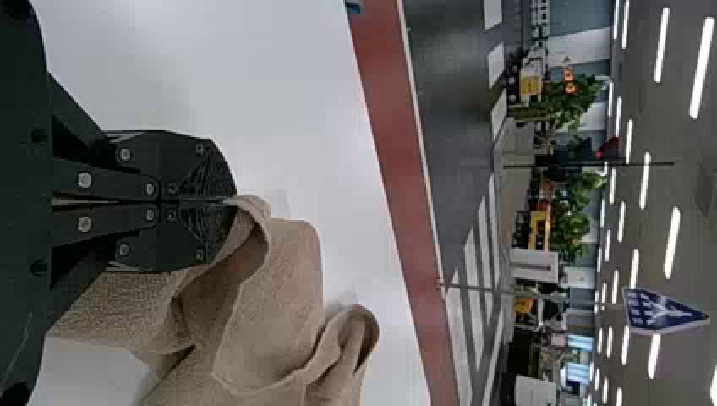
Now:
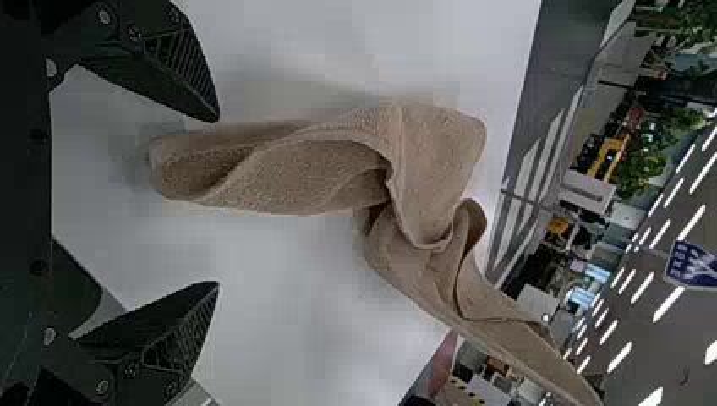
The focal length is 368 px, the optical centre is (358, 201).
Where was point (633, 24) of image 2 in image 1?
[512, 119]
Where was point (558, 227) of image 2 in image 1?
[524, 306]
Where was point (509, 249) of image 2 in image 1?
[486, 343]
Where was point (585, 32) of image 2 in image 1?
[477, 132]
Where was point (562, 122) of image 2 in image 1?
[487, 208]
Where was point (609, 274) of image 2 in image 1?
[592, 340]
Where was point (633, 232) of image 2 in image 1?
[593, 291]
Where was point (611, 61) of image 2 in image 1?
[507, 149]
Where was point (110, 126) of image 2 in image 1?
out of view
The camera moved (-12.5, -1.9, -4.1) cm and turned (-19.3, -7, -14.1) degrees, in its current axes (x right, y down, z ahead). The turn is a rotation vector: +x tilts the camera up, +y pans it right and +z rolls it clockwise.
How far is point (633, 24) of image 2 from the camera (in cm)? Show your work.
In image 1: (512, 119)
Lens distortion: small
Without the rotation = (512, 119) rotated by (19.3, 7, 14.1) degrees = (629, 20)
Shift in x = 629 - 633 = -4 px, too small to triangulate
Depth ≈ 651.5 cm
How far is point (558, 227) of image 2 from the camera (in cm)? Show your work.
In image 1: (524, 306)
Lens distortion: small
Without the rotation = (524, 306) rotated by (19.3, 7, 14.1) degrees = (554, 225)
Shift in x = 554 - 558 = -4 px, too small to triangulate
Depth ≈ 794.6 cm
